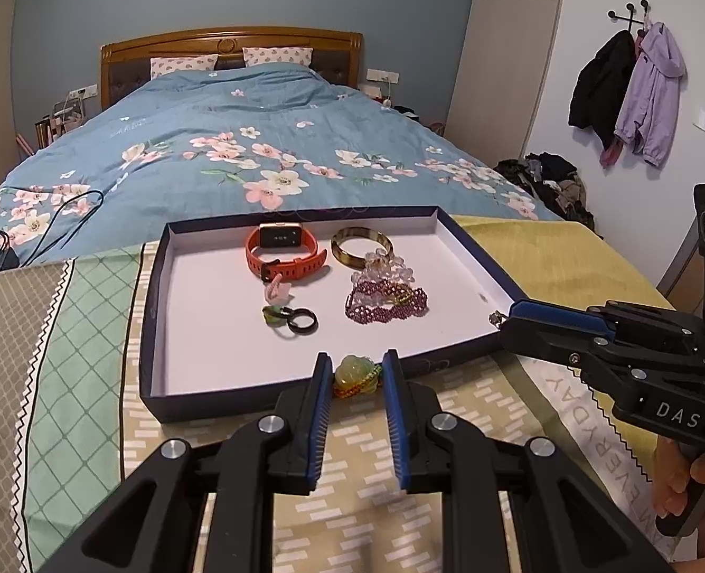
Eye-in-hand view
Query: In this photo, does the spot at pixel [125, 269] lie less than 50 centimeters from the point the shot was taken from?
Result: yep
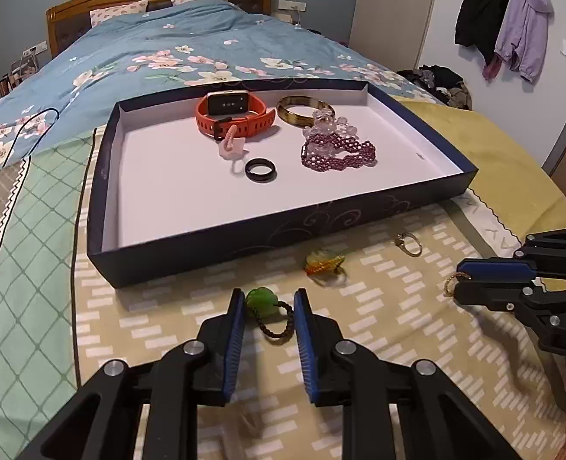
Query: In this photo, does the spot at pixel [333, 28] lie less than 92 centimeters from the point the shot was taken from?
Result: nope
